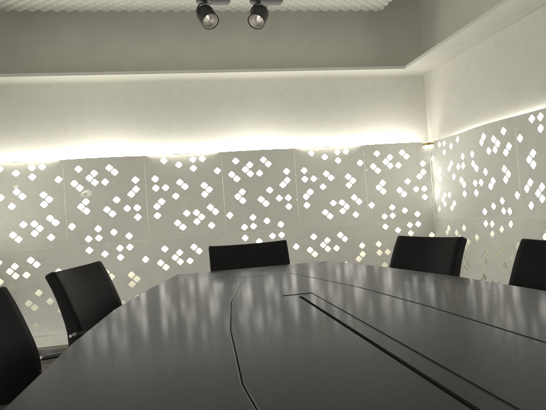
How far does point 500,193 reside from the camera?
364cm

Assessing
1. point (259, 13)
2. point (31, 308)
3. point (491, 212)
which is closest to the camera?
point (259, 13)

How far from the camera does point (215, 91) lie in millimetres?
4421

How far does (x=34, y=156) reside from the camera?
164 inches

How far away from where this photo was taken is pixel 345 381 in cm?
79

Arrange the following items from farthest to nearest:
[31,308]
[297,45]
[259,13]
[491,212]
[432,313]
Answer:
[297,45] → [31,308] → [491,212] → [259,13] → [432,313]

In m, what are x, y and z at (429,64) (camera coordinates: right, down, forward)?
(1.28, -1.15, 4.38)

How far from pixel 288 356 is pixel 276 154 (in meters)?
3.45

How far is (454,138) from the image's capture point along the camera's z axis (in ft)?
13.8

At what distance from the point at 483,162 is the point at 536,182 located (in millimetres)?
588

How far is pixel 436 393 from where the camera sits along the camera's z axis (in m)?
0.72

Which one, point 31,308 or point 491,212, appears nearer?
point 491,212

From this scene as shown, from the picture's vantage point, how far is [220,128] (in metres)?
4.42

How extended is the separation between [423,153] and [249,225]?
1.62 metres

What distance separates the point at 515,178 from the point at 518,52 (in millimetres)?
815

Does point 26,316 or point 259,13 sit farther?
point 26,316

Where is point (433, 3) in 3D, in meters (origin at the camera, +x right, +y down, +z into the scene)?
(1.35, -1.69, 4.48)

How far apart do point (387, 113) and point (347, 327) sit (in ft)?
12.3

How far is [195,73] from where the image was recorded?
418cm

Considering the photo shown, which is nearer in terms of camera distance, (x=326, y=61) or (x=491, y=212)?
(x=491, y=212)

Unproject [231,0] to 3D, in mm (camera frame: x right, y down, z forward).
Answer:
(-305, -1515, 3968)

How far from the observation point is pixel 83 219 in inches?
161

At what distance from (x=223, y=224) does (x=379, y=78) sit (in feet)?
6.13
